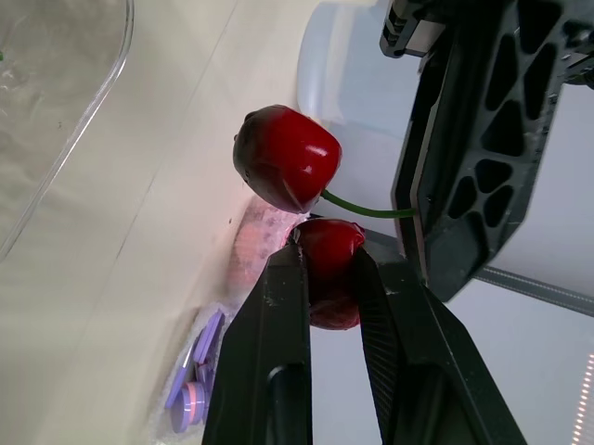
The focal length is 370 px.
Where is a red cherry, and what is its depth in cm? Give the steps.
Position in the image: (285, 157)
Edges: (241, 129), (326, 185)
Size in the image = √((326 − 241)² + (185 − 129)²) = 102 px
Real size ≈ 2.7 cm
Distance = focal length × real size / size in the image = 370 × 2.7 / 102 = 9.8 cm
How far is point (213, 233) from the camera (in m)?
0.398
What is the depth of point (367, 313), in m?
0.080
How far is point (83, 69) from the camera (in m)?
0.200
